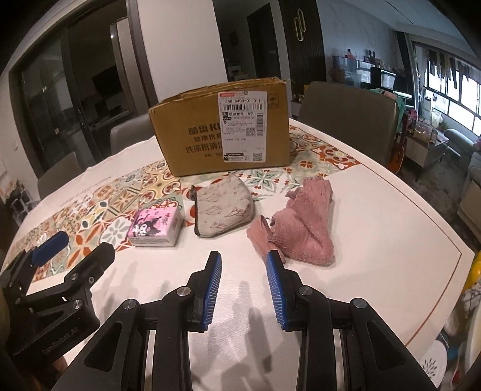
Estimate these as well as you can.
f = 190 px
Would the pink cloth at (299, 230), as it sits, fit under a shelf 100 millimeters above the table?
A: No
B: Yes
B: Yes
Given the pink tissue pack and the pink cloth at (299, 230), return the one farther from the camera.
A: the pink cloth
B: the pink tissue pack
B: the pink tissue pack
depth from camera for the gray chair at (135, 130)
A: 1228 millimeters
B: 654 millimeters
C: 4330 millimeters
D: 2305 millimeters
B: 654 millimeters
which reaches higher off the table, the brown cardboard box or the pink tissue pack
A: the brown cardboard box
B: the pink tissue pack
A: the brown cardboard box
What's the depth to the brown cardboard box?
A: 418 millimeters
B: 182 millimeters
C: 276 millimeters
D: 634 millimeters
C: 276 millimeters
